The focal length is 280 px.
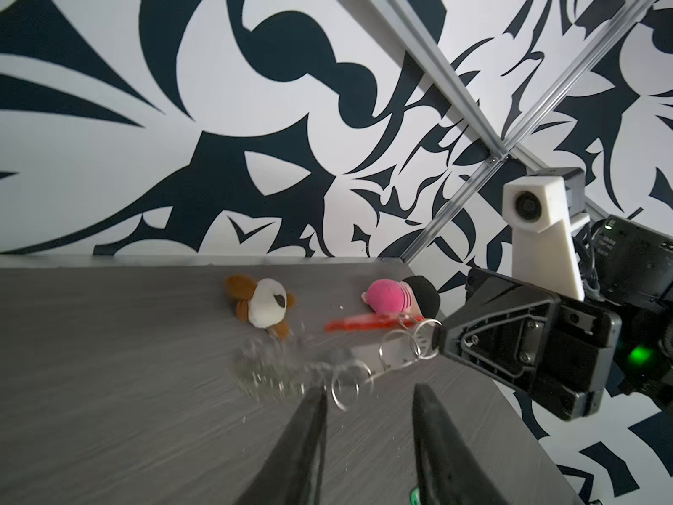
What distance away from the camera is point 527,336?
7.05 inches

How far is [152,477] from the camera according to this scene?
269 millimetres

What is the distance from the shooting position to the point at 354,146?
0.491m

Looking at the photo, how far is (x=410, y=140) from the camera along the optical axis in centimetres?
55.7

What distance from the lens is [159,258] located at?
44.1 cm

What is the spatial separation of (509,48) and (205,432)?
2.391 feet

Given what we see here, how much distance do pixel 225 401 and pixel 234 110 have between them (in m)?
0.318

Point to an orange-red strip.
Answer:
(364,324)

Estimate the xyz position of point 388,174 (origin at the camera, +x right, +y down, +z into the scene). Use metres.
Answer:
(0.118, -0.161, 0.601)

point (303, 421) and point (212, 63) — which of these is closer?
point (303, 421)

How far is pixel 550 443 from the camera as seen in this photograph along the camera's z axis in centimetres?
68.5

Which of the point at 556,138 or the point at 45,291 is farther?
the point at 556,138

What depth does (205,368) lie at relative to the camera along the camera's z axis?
0.352 metres

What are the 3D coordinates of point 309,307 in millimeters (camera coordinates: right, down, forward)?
(-43, 91, 517)

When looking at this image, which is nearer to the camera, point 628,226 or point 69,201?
point 628,226

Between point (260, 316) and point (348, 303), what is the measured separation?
0.742ft

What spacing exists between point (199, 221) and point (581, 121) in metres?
0.895

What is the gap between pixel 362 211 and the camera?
65.2 cm
